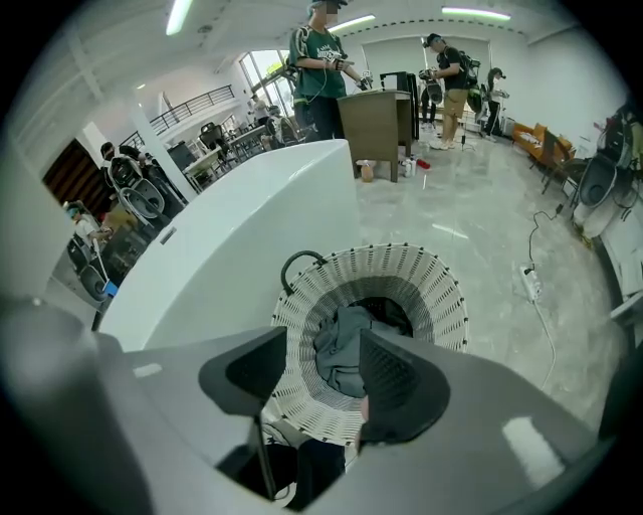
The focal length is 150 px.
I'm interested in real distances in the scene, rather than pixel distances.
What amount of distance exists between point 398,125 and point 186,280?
2.175 meters

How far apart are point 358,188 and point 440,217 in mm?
743

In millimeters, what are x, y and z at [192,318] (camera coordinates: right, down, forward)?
(-257, 127, 225)

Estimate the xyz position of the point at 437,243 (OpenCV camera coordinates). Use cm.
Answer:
(66.9, -5.6, 76.6)

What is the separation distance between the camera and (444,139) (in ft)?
5.124

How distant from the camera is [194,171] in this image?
1.844 metres

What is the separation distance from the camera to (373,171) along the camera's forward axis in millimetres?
1312

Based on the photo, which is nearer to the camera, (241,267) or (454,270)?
(241,267)

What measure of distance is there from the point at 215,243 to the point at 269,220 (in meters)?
0.123

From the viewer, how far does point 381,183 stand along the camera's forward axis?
4.173 ft

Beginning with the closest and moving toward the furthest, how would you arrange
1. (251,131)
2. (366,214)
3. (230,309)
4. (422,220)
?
(230,309) → (422,220) → (366,214) → (251,131)

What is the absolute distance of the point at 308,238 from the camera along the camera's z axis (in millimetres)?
442

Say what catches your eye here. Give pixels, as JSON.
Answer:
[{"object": "grey cloth", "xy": [341, 327]}, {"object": "white basket", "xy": [427, 277]}]

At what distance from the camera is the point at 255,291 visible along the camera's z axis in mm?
337

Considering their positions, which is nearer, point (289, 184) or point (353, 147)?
point (289, 184)

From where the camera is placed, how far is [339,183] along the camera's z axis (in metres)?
0.485

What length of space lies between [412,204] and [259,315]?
117.9 centimetres

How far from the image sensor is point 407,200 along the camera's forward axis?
41.26 inches
